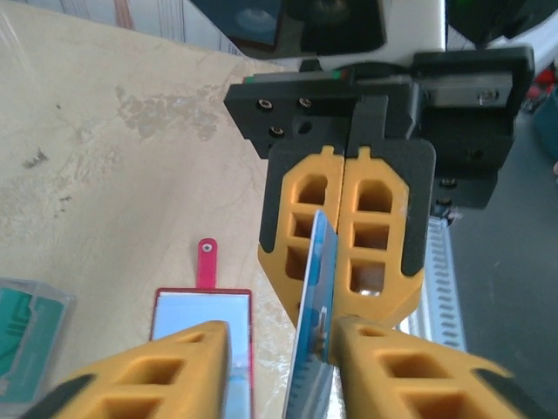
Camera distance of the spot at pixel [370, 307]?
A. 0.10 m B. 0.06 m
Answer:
A
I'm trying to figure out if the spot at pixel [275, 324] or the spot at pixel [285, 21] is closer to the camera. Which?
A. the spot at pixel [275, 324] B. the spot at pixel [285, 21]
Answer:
B
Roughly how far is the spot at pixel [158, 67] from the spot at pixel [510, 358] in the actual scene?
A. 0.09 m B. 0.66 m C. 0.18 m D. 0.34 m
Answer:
B
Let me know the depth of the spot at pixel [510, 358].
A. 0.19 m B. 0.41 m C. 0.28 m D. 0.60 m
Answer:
B
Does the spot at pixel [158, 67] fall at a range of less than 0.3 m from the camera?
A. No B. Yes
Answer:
A
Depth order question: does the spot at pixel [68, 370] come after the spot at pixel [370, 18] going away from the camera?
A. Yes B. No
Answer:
A
